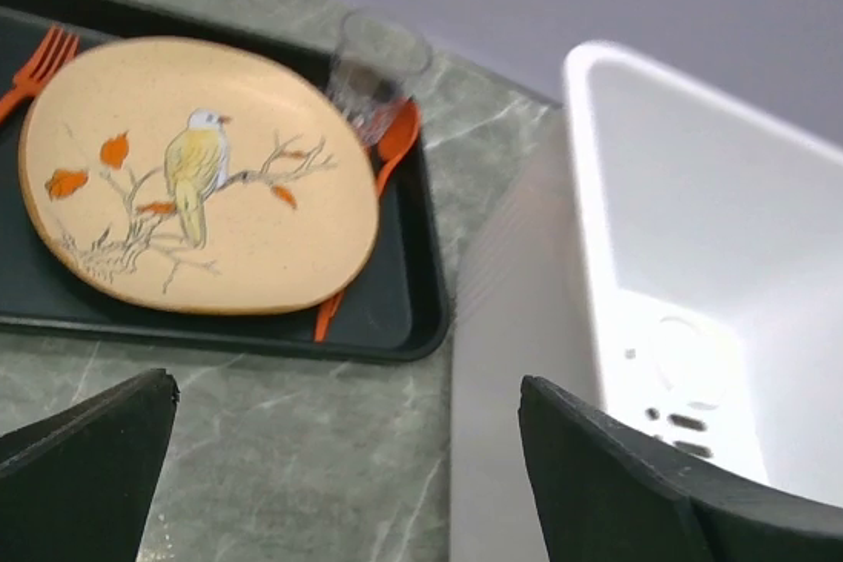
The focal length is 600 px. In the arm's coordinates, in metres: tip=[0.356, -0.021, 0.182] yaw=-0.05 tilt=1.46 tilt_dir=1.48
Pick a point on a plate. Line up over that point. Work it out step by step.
Plate: at (195, 181)
Spot straight below the gripper: (221, 531)
Gap right in the image ~ -0.047 m
Gap up in the image ~ 0.192 m
Image right, in the arm's axes = (cos(yaw), sin(yaw)) = (cos(-0.05), sin(-0.05)) = (0.999, -0.050)
Image up, in the arm's axes = (-sin(yaw), cos(yaw)) = (0.050, 0.999)
Move = gap right * image right + gap up * image up = -0.047 * (0.999, -0.050) + 0.192 * (0.050, 0.999) = (-0.037, 0.194) m
New position = tip + move = (0.356, -0.021) + (-0.037, 0.194) = (0.319, 0.173) m
Distance to move = sqrt((-0.037)**2 + 0.194**2) = 0.197 m
Already lined up (within 0.02 m)? 0.197 >= 0.02, so no
